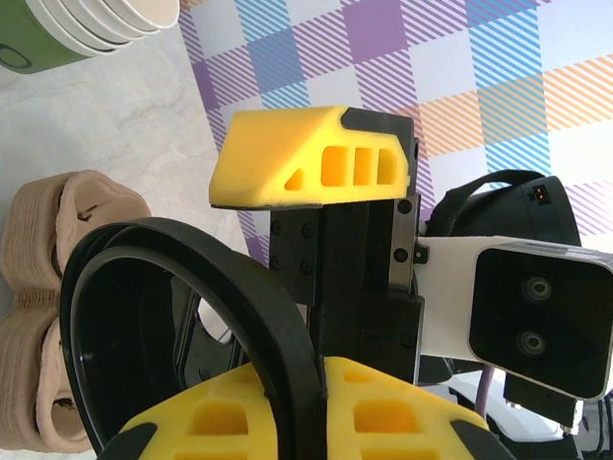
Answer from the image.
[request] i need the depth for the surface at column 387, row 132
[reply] About 4.5 in
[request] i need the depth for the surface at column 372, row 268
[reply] About 6.3 in
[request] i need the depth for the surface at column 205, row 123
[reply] About 25.7 in
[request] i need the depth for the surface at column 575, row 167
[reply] About 23.7 in
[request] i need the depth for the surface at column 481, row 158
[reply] About 24.9 in
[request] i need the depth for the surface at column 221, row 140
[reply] About 29.5 in
